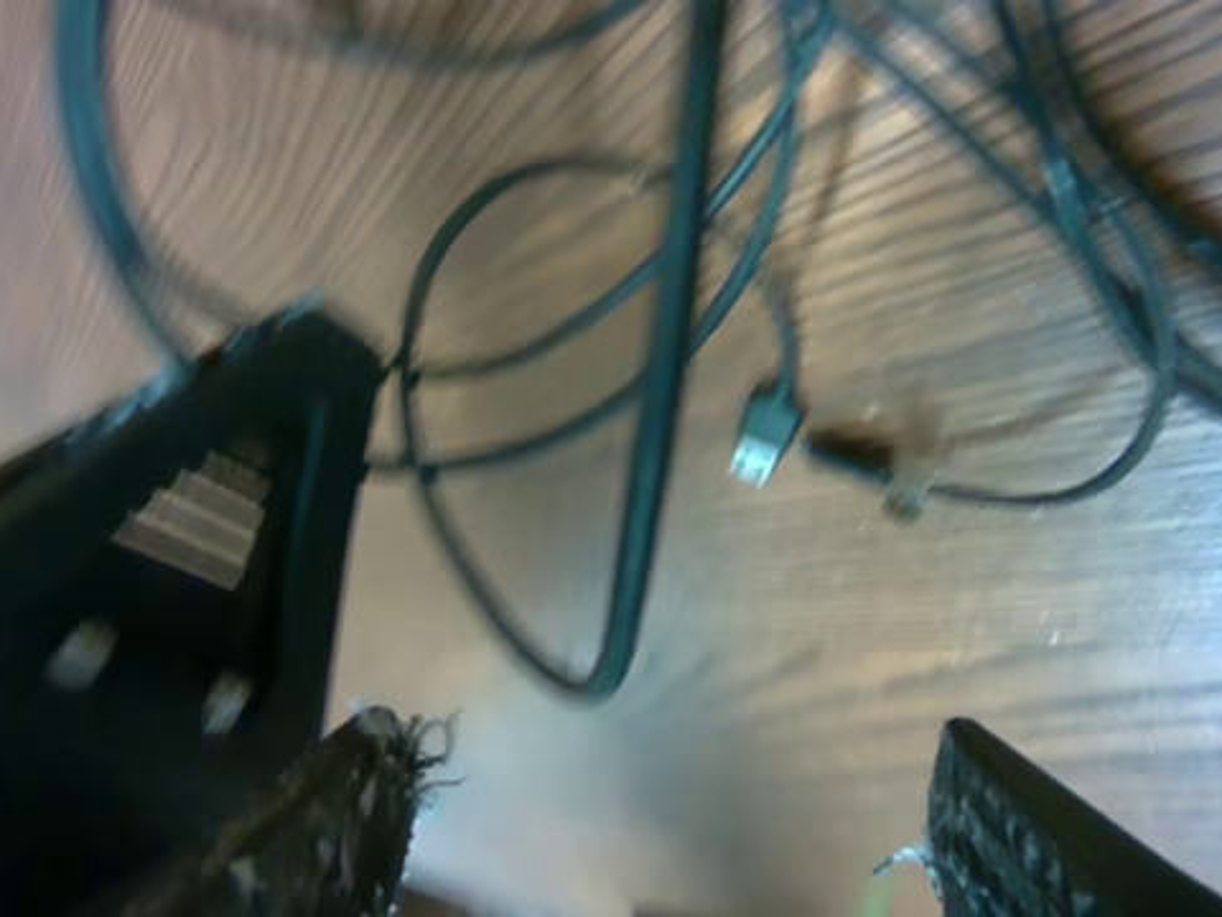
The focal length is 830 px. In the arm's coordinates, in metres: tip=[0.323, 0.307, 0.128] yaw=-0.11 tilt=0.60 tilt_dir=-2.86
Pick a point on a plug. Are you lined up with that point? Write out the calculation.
Plug: at (772, 419)
Spot straight below the gripper: (1007, 306)
Offset right in the picture ≈ -0.055 m
Offset up in the picture ≈ -0.050 m
Picture right, in the arm's axes = (cos(yaw), sin(yaw)) = (cos(-0.11), sin(-0.11)) = (0.994, -0.110)
Picture up, in the arm's axes = (-sin(yaw), cos(yaw)) = (0.110, 0.994)
Move = offset right * picture right + offset up * picture up = -0.055 * (0.994, -0.110) + (-0.050) * (0.110, 0.994) = (-0.060, -0.044) m
Target = tip + move = (0.323, 0.307) + (-0.060, -0.044) = (0.263, 0.263) m
Length of the move = sqrt((-0.060)^2 + (-0.044)^2) = 0.074 m
Lined up (within 0.02 m)? 0.074 >= 0.02, so no
